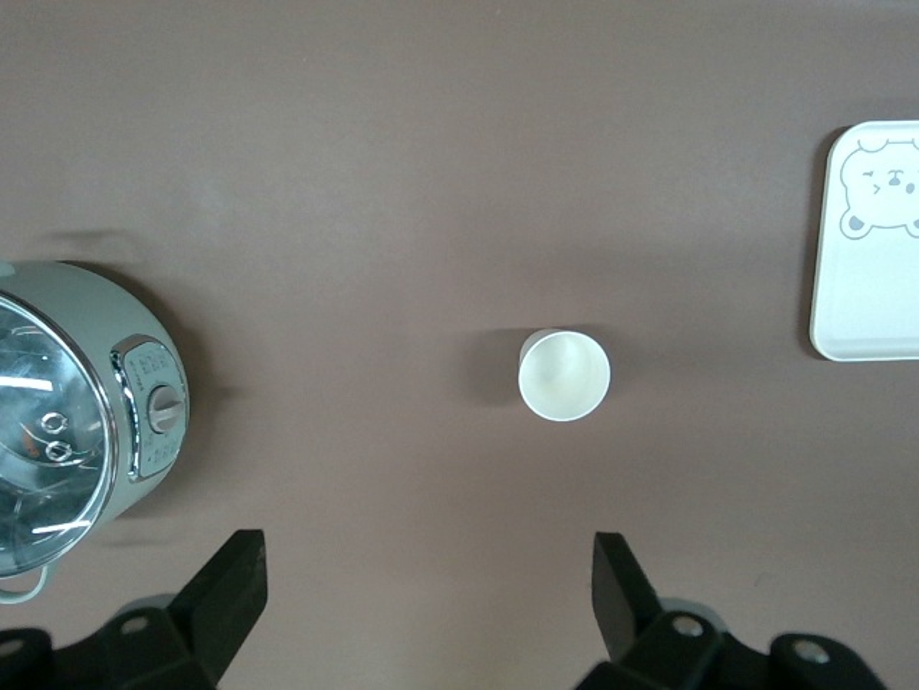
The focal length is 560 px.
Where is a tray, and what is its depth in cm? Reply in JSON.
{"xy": [870, 288], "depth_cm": 53.3}
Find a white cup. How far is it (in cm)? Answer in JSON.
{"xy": [563, 374], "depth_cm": 54.7}
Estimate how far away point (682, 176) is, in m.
0.514
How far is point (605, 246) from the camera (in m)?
0.527
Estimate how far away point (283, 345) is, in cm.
54.2
